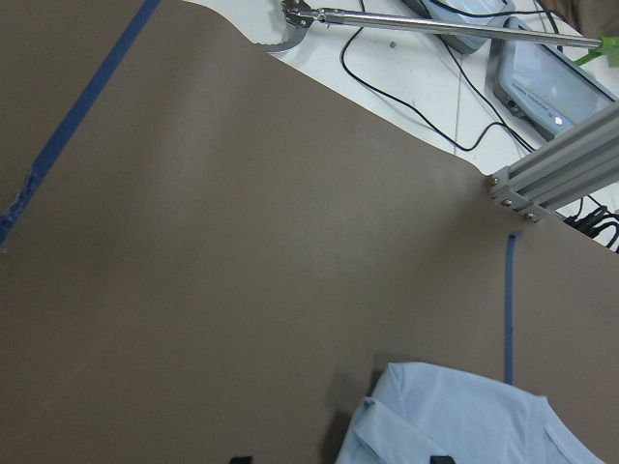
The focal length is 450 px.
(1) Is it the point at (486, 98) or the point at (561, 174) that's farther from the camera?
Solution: The point at (486, 98).
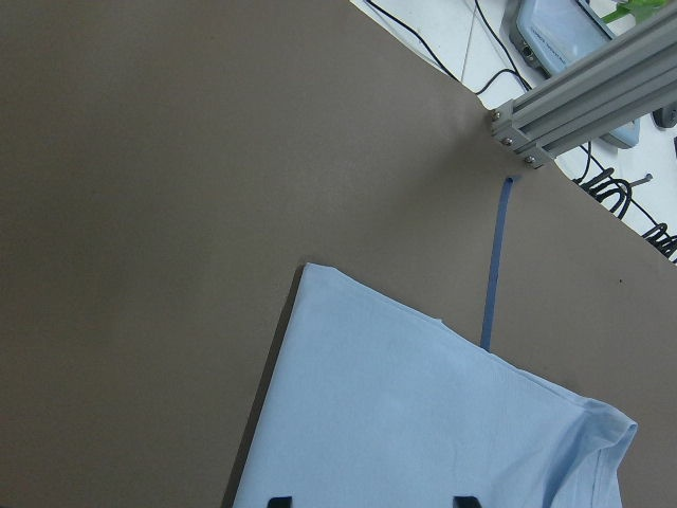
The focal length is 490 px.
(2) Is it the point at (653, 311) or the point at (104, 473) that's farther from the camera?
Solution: The point at (653, 311).
